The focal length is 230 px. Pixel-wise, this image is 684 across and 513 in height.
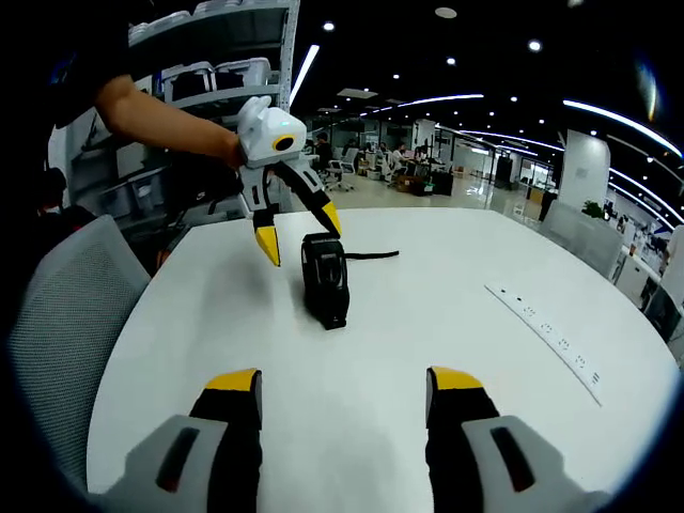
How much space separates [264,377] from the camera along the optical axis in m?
0.18

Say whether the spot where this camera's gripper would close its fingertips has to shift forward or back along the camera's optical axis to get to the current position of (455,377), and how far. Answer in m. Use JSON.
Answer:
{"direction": "back", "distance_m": 0.040}

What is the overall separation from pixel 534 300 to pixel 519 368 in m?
0.18

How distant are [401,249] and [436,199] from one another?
415.3 centimetres

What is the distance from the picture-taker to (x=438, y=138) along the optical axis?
491.0cm

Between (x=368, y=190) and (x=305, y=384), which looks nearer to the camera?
(x=305, y=384)

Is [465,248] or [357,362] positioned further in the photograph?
[465,248]

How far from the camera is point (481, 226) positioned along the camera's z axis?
61.9 cm

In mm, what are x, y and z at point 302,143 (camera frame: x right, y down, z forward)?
(-53, -149, 249)

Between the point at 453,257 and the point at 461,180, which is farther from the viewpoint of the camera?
the point at 461,180

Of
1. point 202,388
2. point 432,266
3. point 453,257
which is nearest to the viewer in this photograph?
point 202,388

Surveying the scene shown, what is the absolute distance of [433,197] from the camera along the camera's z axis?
4162 millimetres

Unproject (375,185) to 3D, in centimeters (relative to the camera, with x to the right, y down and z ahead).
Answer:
(65.5, -174.2, 476.1)

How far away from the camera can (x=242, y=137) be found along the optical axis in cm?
21.7

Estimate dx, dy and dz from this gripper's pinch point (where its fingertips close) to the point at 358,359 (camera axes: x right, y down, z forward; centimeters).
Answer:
(0.8, 3.4, 8.6)

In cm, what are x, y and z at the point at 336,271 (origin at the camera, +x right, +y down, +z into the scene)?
(-1.1, 0.8, 24.1)

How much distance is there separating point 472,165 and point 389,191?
281.0 cm

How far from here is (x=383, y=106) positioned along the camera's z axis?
499.5cm

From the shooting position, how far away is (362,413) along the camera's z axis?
0.16 metres

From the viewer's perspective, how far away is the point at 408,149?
17.189 ft

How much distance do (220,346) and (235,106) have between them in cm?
116.1

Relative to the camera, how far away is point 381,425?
0.489ft

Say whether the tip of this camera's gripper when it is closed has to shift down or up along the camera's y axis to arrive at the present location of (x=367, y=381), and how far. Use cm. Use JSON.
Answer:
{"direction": "down", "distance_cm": 4.7}

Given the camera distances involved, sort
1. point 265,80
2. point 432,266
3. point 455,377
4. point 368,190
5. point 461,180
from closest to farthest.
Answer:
point 455,377, point 432,266, point 265,80, point 368,190, point 461,180

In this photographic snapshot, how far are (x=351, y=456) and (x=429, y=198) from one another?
453.3 centimetres

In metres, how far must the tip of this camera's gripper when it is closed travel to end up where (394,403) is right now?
0.08

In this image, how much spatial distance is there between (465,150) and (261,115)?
632.9cm
